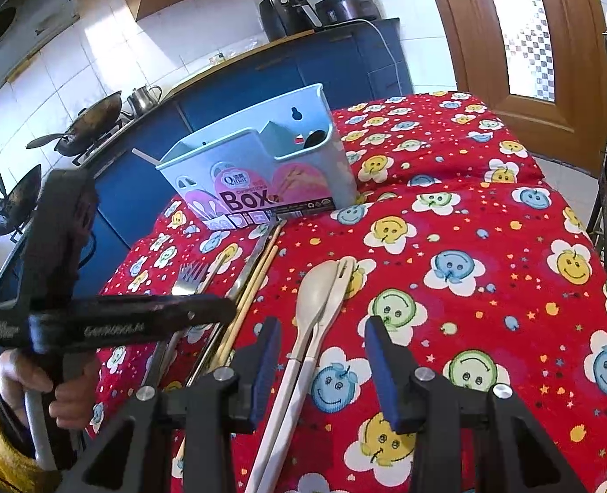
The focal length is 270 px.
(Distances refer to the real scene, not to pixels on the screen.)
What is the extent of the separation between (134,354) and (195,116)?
2.469ft

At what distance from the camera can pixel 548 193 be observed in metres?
0.15

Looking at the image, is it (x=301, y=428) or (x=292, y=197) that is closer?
(x=301, y=428)

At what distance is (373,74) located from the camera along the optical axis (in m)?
1.11

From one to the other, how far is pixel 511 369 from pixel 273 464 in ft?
0.43

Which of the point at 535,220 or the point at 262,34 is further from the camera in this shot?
the point at 262,34

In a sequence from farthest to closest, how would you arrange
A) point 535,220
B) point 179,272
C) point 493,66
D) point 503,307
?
point 493,66 → point 179,272 → point 535,220 → point 503,307

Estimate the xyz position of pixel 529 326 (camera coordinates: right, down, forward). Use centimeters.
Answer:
(12.1, 4.3, 10.3)

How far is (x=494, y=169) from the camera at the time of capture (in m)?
0.21

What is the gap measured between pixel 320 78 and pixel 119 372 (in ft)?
3.74

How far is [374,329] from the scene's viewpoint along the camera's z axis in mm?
107

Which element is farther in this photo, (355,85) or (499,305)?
(355,85)

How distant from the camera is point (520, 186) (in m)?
0.17

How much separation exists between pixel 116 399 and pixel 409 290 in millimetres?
278

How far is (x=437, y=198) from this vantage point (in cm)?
20.1

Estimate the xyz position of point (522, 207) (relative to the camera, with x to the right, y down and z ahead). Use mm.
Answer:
(169, -32, 158)

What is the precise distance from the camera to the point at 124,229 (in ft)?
2.34

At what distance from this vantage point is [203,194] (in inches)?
10.69

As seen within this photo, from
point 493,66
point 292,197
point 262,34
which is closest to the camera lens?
point 292,197

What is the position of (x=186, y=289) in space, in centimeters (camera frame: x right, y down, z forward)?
(-11.4, 4.1, 24.2)

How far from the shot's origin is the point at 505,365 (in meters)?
0.10

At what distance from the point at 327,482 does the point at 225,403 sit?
0.08 metres

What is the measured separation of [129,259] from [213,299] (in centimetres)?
30.2
